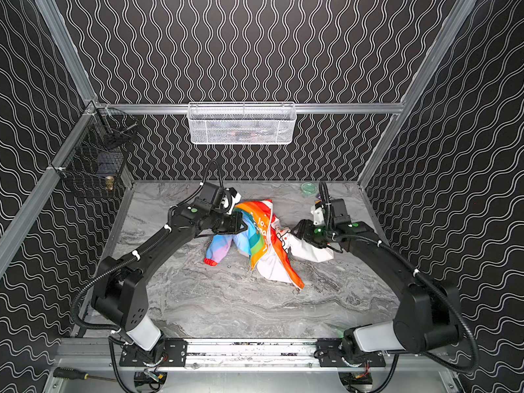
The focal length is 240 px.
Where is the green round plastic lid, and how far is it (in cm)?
(308, 187), 118.2 cm
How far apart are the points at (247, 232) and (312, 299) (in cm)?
34.0
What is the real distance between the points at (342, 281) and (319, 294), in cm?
10.6
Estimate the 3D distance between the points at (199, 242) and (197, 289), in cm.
19.4
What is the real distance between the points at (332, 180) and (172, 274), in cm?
91.2
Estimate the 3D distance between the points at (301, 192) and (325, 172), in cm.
17.3
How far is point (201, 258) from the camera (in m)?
0.96
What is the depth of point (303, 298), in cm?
86.8
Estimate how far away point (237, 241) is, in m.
0.80
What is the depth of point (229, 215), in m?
0.74
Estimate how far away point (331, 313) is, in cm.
83.6
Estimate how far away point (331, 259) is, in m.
0.94
